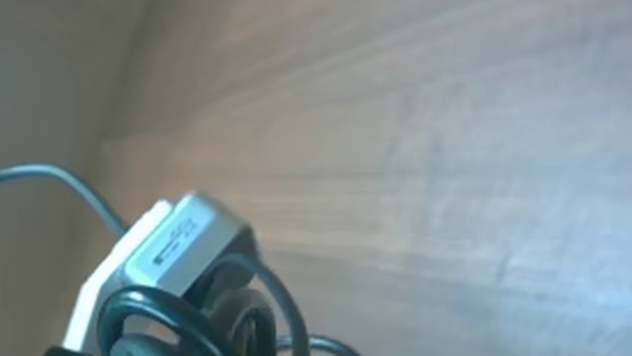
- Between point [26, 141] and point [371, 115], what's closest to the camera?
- Point [371, 115] is closer.
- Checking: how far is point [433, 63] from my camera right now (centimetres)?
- Depth: 42.6 centimeters.
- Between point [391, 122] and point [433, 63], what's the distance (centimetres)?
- My estimate is 4.0 centimeters.
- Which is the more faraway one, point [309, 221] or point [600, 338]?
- Point [309, 221].
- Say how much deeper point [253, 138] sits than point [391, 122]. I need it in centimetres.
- Approximately 14.0 centimeters.
